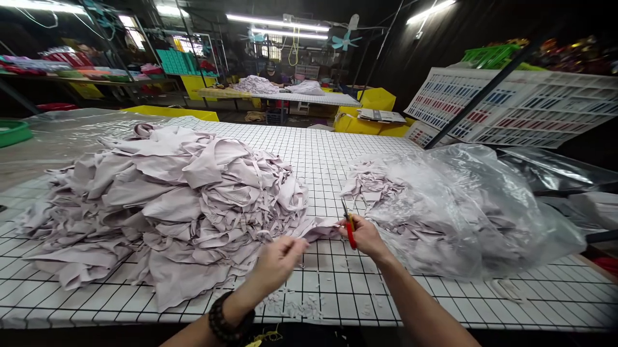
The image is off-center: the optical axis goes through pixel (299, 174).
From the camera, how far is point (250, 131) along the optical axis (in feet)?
3.437

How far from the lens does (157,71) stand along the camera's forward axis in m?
2.267

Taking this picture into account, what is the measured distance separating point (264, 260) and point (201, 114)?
1592 mm

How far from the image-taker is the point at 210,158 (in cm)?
34.8

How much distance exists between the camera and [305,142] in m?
0.995

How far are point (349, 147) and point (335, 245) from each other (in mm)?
785

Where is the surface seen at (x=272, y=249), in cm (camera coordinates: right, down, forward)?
(-4.8, 17.8, 27.2)

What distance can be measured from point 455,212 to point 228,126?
1.272 metres

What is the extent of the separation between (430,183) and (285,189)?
478mm

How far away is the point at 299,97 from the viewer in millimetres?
2340

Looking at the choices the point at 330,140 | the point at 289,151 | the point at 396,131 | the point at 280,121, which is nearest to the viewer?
the point at 289,151

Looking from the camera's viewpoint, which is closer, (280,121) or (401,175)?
(401,175)

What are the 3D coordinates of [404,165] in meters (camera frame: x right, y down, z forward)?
(0.434, -0.049, 0.624)

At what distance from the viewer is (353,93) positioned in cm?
289.0

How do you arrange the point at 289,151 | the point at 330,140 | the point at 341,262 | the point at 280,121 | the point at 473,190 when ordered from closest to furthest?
the point at 341,262 < the point at 473,190 < the point at 289,151 < the point at 330,140 < the point at 280,121

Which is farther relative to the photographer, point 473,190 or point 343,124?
point 343,124

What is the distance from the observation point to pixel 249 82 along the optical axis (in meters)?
2.266

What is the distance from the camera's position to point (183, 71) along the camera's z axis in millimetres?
3500

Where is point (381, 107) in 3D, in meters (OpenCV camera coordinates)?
(1.086, -1.172, 1.997)

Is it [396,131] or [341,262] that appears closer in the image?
[341,262]

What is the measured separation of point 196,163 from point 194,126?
95.5 centimetres

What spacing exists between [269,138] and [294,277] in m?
0.926

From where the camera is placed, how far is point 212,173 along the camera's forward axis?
34.6cm
